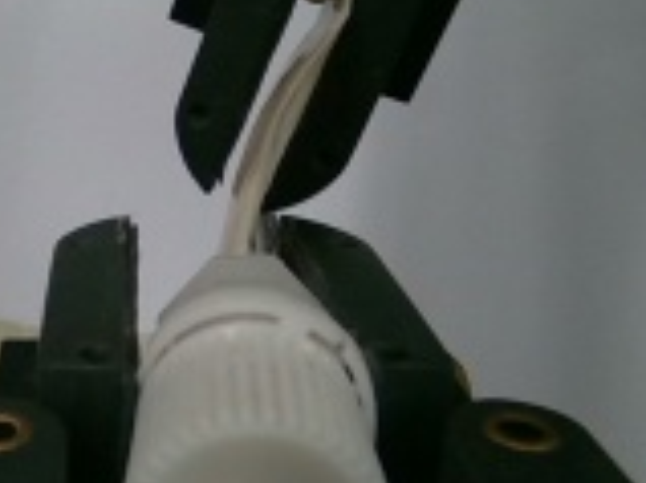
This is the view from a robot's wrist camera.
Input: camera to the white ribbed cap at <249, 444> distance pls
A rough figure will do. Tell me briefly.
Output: The camera is separated from the white ribbed cap at <249, 444> by 7 centimetres.
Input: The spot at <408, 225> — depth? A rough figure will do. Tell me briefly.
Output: The depth of the spot at <408, 225> is 31 centimetres.
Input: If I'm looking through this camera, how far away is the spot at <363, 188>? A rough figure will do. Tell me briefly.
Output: Along the camera's viewing axis, the spot at <363, 188> is 32 centimetres out.
